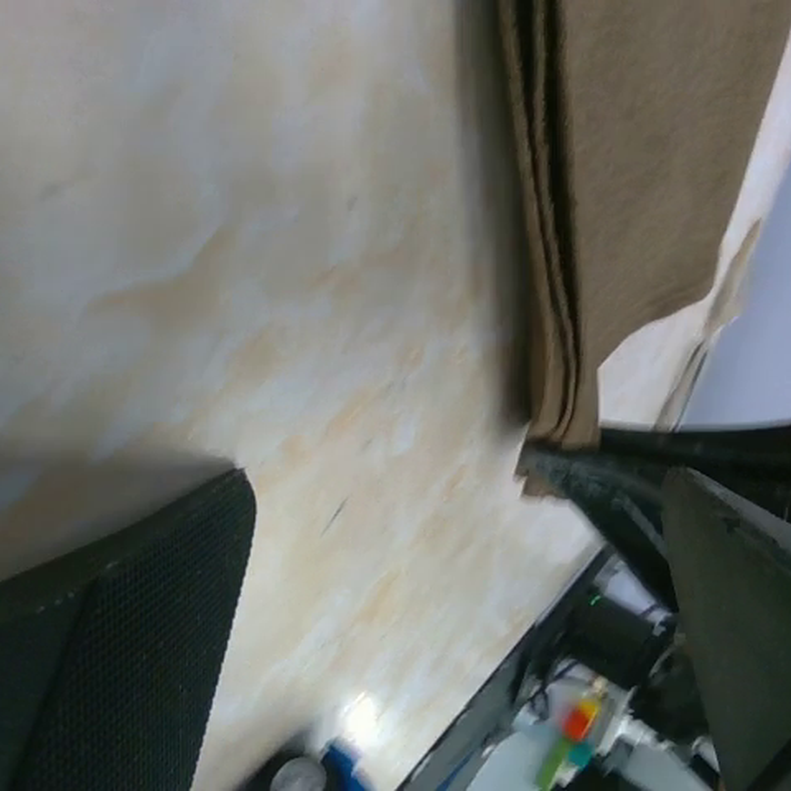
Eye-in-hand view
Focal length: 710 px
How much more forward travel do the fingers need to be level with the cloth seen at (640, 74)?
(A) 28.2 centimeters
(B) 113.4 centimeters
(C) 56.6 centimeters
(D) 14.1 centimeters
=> (D)
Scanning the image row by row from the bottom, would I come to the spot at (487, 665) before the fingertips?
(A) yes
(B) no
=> (A)
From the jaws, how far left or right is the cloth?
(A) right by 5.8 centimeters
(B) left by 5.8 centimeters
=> (A)
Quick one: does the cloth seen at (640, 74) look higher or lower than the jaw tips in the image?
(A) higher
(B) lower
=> (A)
